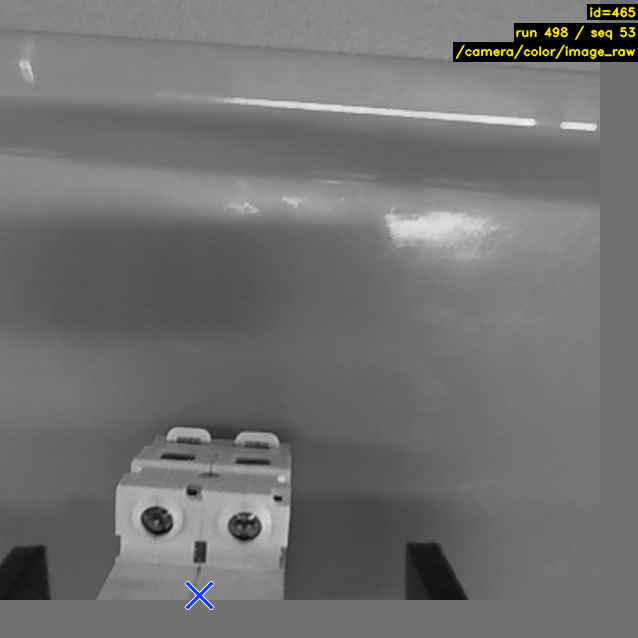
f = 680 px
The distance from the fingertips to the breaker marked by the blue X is 3.5 cm.
